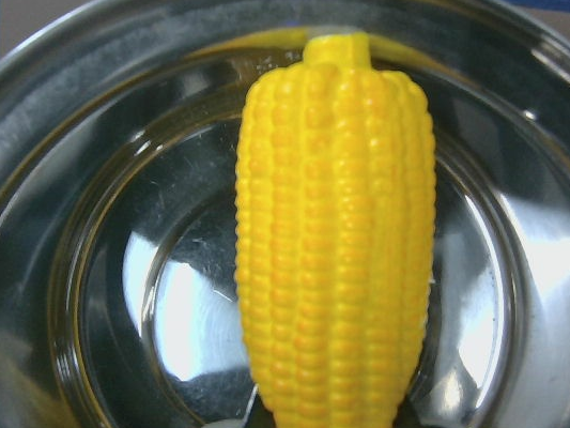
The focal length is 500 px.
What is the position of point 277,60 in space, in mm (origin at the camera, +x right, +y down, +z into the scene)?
(-2, -44, 142)

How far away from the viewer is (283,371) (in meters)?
0.122

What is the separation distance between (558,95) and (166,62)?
106 millimetres

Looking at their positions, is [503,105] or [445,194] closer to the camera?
[503,105]

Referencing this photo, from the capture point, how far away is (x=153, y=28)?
13.0 cm

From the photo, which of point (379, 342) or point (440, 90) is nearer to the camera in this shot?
point (379, 342)

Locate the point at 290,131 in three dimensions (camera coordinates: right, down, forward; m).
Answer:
(0.001, -0.020, 0.119)

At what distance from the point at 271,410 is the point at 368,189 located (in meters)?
0.061

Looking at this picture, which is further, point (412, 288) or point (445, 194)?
point (445, 194)

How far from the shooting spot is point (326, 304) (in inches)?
4.63

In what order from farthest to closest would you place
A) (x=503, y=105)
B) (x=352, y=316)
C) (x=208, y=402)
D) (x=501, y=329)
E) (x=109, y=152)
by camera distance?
(x=208, y=402), (x=501, y=329), (x=109, y=152), (x=503, y=105), (x=352, y=316)

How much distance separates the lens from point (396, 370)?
12.1 centimetres

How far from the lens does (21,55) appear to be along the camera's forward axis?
0.401 ft

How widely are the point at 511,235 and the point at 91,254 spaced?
6.11 inches

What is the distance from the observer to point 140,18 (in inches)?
5.02

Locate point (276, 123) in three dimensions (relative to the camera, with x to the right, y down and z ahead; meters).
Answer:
(-0.002, -0.022, 0.121)

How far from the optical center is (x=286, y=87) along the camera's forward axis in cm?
12.1

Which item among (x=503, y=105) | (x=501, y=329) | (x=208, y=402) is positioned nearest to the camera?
(x=503, y=105)

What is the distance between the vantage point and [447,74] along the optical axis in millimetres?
137

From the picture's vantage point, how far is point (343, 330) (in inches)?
4.62

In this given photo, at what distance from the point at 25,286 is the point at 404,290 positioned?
0.402 ft

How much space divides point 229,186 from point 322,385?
0.349ft

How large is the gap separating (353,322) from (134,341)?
0.397 ft
